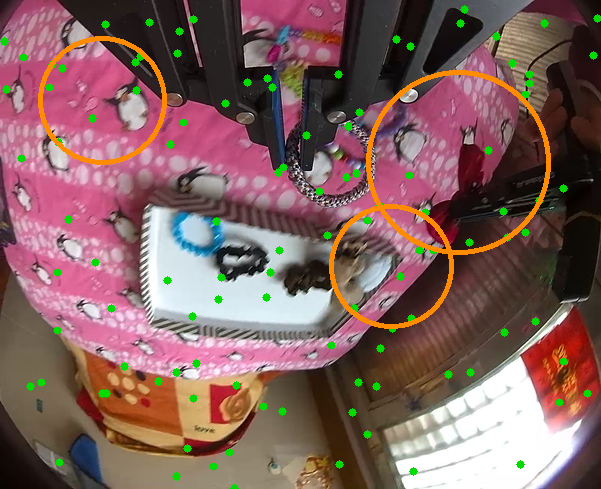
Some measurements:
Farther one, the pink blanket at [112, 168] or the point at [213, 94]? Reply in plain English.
Of the pink blanket at [112, 168] and the point at [213, 94], the more remote from the camera is the pink blanket at [112, 168].
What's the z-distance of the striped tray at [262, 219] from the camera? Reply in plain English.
The range from the camera to the striped tray at [262, 219] is 22.9 centimeters.
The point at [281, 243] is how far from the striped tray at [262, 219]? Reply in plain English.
As the crow flies, the striped tray at [262, 219] to the point at [281, 243] is 6.0 centimeters.
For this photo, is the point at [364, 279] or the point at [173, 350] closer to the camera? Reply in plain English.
Between the point at [364, 279] and the point at [173, 350], the one more in the foreground is the point at [364, 279].
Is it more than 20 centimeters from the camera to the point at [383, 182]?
yes
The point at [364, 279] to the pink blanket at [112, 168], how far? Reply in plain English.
Taking depth into account, the point at [364, 279] and the pink blanket at [112, 168] are 33.3 centimeters apart.
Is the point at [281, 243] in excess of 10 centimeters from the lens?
yes
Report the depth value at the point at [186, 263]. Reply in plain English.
Measured from the camera, the point at [186, 263] is 26.3 centimeters away.
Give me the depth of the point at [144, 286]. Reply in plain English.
The point at [144, 286] sits 22.7 centimeters from the camera.
